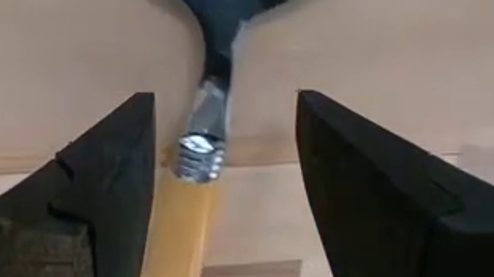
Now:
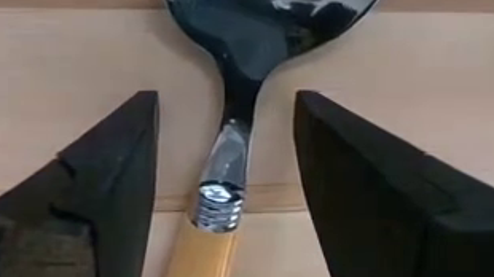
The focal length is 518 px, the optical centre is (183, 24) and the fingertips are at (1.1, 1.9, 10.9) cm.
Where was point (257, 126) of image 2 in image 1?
[236, 79]
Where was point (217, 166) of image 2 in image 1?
[198, 122]
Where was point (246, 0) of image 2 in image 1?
out of view
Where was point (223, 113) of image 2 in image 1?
[204, 66]
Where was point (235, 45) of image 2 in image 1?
out of view
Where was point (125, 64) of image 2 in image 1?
[105, 18]
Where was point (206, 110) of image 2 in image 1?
[187, 64]
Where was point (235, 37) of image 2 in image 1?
out of view
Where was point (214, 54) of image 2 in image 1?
[193, 7]
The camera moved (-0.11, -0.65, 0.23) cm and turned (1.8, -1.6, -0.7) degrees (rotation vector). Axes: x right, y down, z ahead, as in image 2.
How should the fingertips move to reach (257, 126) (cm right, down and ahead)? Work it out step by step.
In image 1: (236, 79)
Lens distortion: small
Corrected for the turn = (236, 79) rotated by (-1.8, 1.6, 0.7) degrees = (250, 96)
Parallax in y = 96 - 126 = -30 px
Pixels from centre = 96 - 24 = 72 px
Depth = (focal length × move down - pixels from centre × move ahead) / parallax = (518 × (-0.65) - 72 × 0.23) / (-30) = (-336.7 - 16.56) / (-30) = -353.26 / (-30) = 11.8 cm
Right of the camera = (x - centre x) × depth / focal length = (257 - 183) × 11.8 / 518 = 1.7 cm
Down from the camera = (y - centre y) × depth / focal length = (126 - 24) × 11.8 / 518 = 2.3 cm
From the fingertips = (right, down, depth) - fingertips = (1.7, 2.3, 11.8) - (1.1, 1.9, 10.9) = (0.6, 0.4, 0.9) cm
Would the fingertips close on that exact spot? maybe
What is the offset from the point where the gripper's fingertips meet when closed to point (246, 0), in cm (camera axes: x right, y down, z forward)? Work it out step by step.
In image 1: out of view, so can't triangulate
Estimated depth ≈ 9.7 cm
Right of the camera = (x - centre x) × depth / focal length = (246 - 183) × 9.7 / 518 = 1.2 cm
Down from the camera = (y - centre y) × depth / focal length = (0 - 24) × 9.7 / 518 = -0.4 cm
From the fingertips = (right, down, depth) - fingertips = (1.2, -0.4, 9.7) - (1.1, 1.9, 10.9) = (0.1, -2.3, -1.2) cm
Would the fingertips close on that exact spot? no
